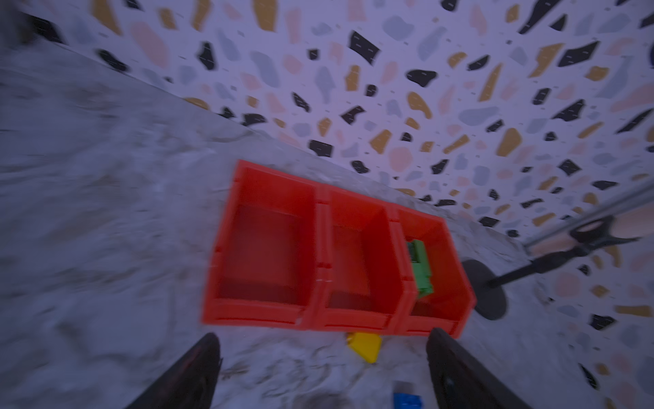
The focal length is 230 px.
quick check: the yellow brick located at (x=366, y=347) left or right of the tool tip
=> Should be right.
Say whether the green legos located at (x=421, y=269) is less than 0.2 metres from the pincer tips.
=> no
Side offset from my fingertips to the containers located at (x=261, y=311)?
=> Best guess: 0.065 metres left.
